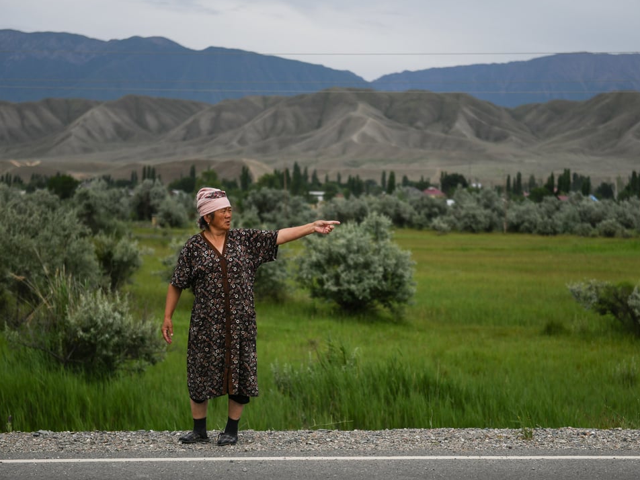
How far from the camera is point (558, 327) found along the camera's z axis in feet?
66.5

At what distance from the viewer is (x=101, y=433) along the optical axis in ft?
26.6

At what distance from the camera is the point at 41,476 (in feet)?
21.1

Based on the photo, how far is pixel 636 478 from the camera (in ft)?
20.5

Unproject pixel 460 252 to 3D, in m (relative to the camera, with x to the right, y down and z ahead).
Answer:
(8.70, 0.77, 51.70)

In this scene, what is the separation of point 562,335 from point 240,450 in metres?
13.8

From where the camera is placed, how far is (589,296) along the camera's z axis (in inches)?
799

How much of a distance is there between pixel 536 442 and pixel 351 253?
1651 cm

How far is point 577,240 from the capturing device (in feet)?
204

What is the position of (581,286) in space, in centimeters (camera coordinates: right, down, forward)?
(657, 118, 2090)

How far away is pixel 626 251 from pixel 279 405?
42.6 metres

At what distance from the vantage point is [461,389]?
11.0 metres

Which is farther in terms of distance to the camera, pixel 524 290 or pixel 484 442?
pixel 524 290

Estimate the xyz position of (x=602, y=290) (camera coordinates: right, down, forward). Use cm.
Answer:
(696, 123, 2044)

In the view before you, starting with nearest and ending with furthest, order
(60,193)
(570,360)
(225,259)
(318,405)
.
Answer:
(225,259) → (318,405) → (570,360) → (60,193)

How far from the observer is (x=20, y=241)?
17.9m

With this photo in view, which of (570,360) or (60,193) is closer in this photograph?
(570,360)

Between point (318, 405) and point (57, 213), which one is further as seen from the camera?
point (57, 213)

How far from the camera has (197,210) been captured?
25.8 ft

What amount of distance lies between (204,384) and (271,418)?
7.92ft

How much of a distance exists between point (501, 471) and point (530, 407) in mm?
4003

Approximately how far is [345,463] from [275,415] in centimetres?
314

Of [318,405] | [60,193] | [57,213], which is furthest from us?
[60,193]
